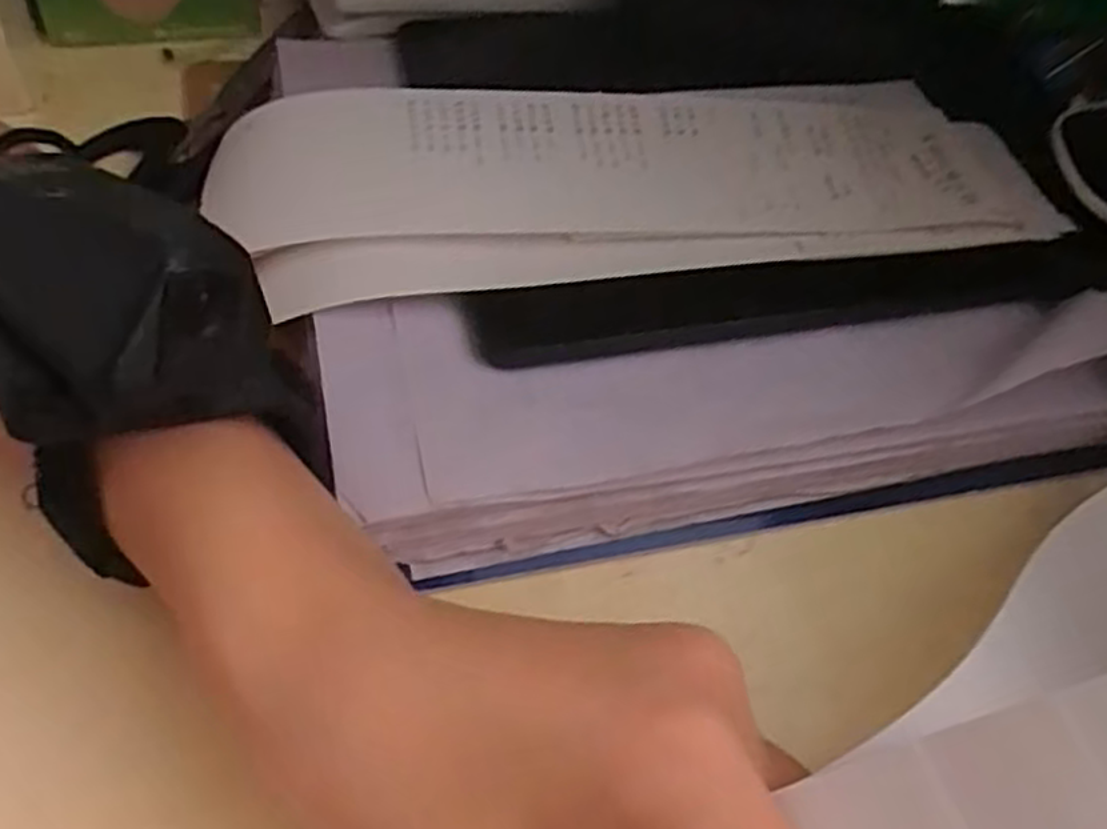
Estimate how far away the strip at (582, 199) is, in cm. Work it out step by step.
Endpoints: (208, 215), (995, 133)
True span ≈ 23.9 cm
Span in the image = √((995 − 208)² + (215 − 133)²) = 791 px
Focal length ≈ 910 px
Depth = focal length × true span / span in the image = 910 × 23.9 / 791 = 27.5 cm
